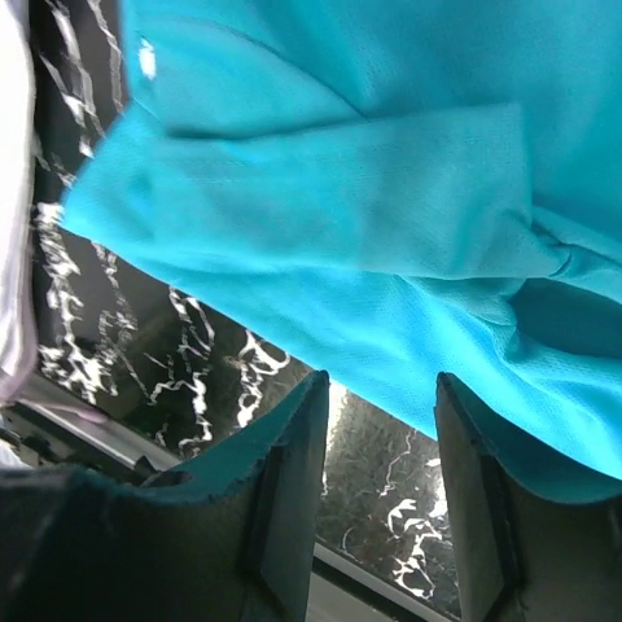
**Question:** Tell the distance of the fingers tips to the teal cloth at pixel column 529, row 197. Use a full sentence.
**Answer:** The straight-line distance between the gripper tips and the teal cloth at pixel column 529, row 197 is 2.7 inches.

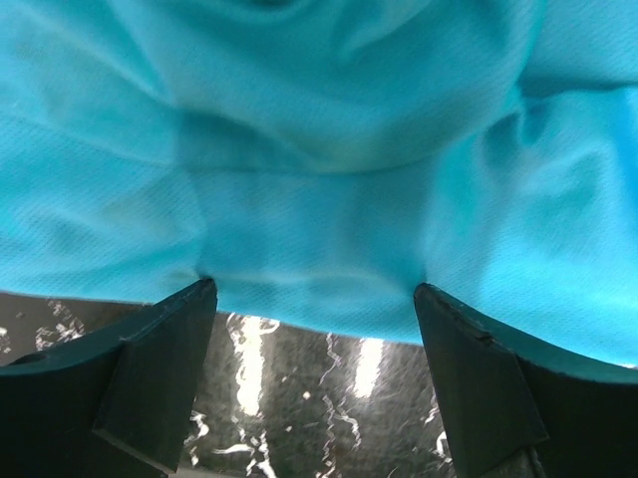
**Question:** Tell the distance of the fingers tips to the teal fabric at pixel column 326, row 156. Use a full sentence.
**Answer:** The straight-line distance between the gripper tips and the teal fabric at pixel column 326, row 156 is 2.2 inches.

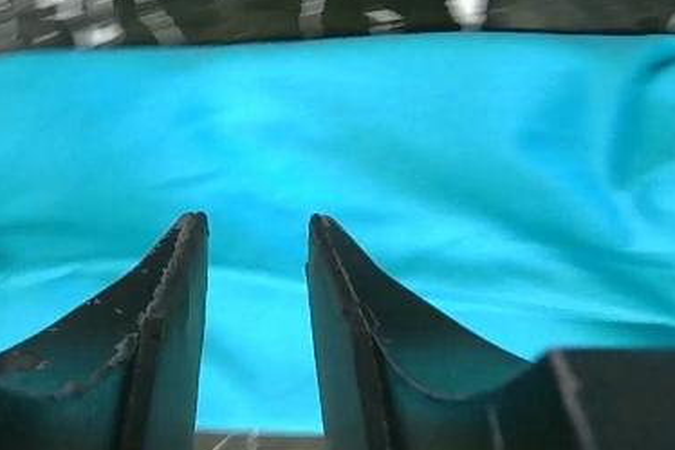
**Question:** Tell the distance of the fingers tips to the teal cloth at pixel column 574, row 190. Use a full sentence.
**Answer:** The straight-line distance between the gripper tips and the teal cloth at pixel column 574, row 190 is 7.3 inches.

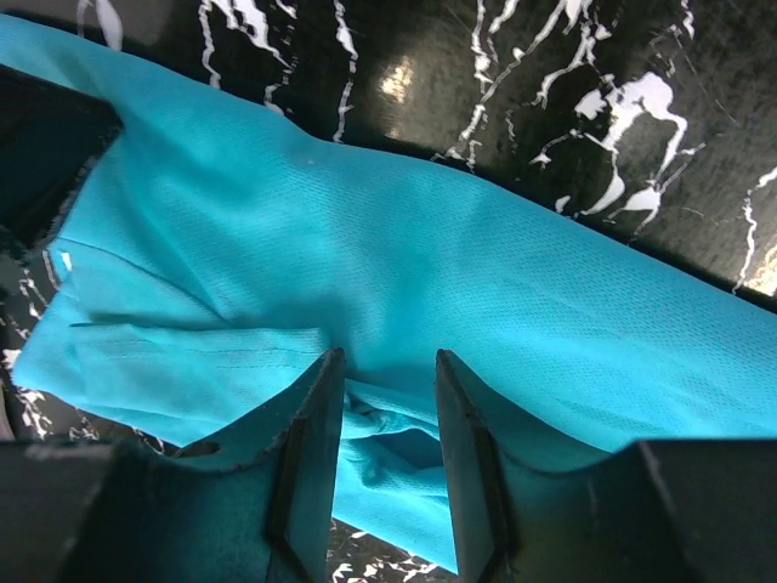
**Question:** Tell the distance of the fingers tips to the teal cloth at pixel column 238, row 245. Use a full sentence.
**Answer:** The straight-line distance between the gripper tips and the teal cloth at pixel column 238, row 245 is 2.9 inches.

